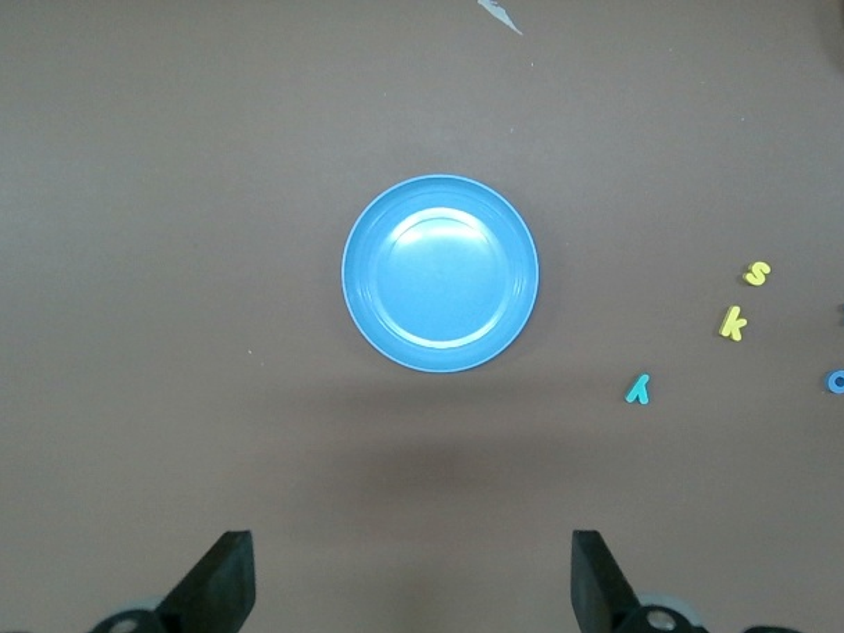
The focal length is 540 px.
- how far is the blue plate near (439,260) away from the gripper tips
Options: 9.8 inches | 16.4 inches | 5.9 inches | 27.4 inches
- 16.4 inches
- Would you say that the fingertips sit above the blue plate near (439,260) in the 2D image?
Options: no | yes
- no
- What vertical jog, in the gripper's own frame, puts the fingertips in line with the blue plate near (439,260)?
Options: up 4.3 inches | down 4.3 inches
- up 4.3 inches
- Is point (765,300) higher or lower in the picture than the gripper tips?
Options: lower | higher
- higher
